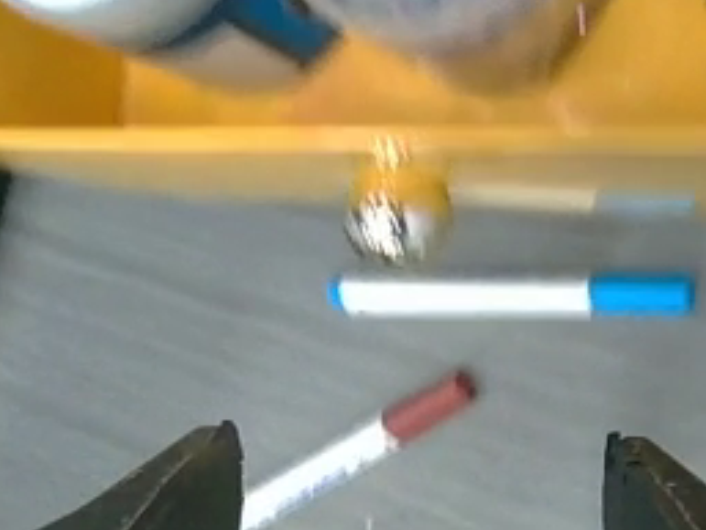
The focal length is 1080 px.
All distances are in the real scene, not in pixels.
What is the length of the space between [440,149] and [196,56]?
0.082 m

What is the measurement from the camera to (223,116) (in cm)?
28.6

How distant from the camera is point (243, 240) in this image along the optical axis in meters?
0.399

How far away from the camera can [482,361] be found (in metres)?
0.354

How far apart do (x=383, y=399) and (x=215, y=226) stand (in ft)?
0.305

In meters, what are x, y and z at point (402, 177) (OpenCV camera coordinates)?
(0.010, -0.017, 0.210)

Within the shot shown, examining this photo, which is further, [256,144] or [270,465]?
[270,465]

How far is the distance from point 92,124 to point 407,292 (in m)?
0.121

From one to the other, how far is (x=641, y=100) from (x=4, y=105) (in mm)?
148

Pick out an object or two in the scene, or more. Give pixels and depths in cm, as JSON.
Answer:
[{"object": "red-capped marker", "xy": [350, 451], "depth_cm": 36.4}, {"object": "blue-capped marker", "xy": [515, 297], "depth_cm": 34.2}]

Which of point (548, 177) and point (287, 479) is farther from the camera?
point (287, 479)

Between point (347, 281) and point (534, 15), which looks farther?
point (347, 281)

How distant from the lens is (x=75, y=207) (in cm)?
43.6

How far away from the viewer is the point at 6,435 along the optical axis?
44.3 centimetres

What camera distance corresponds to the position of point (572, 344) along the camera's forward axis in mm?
340

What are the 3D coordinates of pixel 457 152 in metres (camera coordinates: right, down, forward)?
(0.019, -0.020, 0.190)

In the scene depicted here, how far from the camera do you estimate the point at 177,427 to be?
0.406 meters

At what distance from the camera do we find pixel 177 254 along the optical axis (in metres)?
0.412
